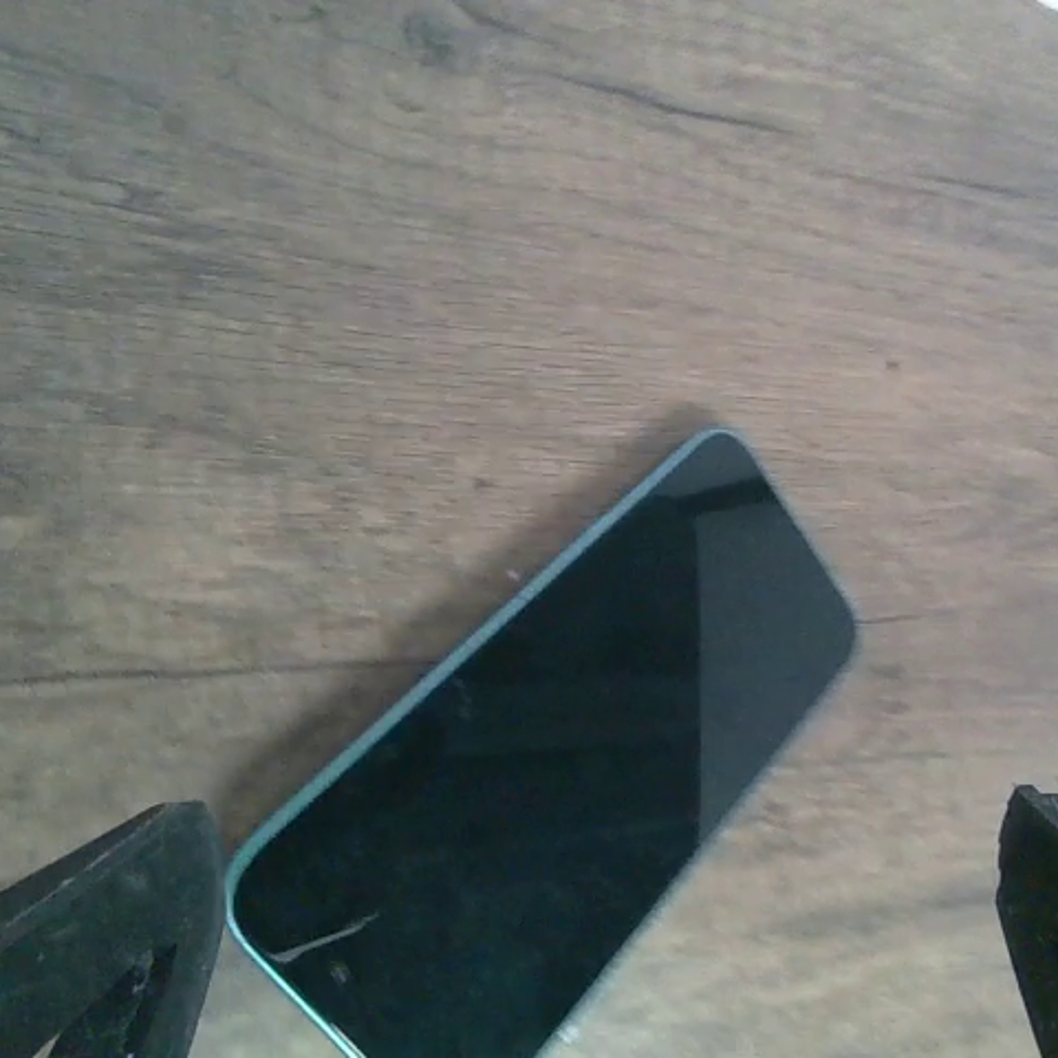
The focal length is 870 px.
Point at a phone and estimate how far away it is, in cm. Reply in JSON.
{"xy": [455, 880], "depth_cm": 16.0}
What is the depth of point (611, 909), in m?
0.175
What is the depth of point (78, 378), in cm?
14.9
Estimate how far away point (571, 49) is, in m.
0.207
